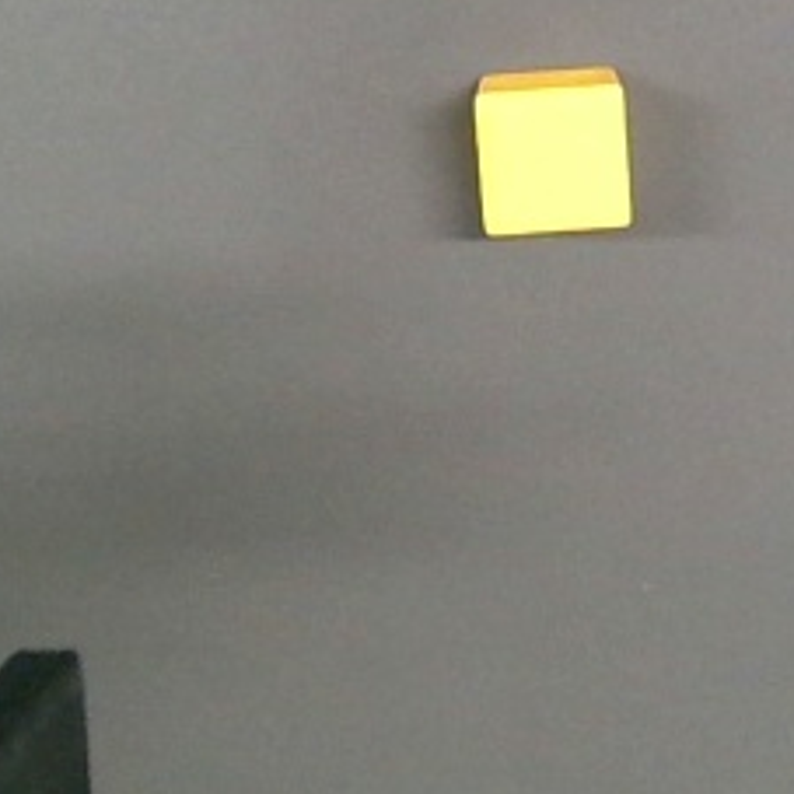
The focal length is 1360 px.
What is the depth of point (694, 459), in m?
0.538
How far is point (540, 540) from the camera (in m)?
0.544
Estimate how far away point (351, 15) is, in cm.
49.9
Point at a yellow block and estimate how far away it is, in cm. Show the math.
Position in the image: (547, 127)
Endpoints: (547, 70), (558, 231)
Apparent size = √((558 − 547)² + (231 − 70)²) = 161 px
Real size ≈ 5.6 cm
Depth = focal length × real size / apparent size = 1360 × 5.6 / 161 = 47.3 cm
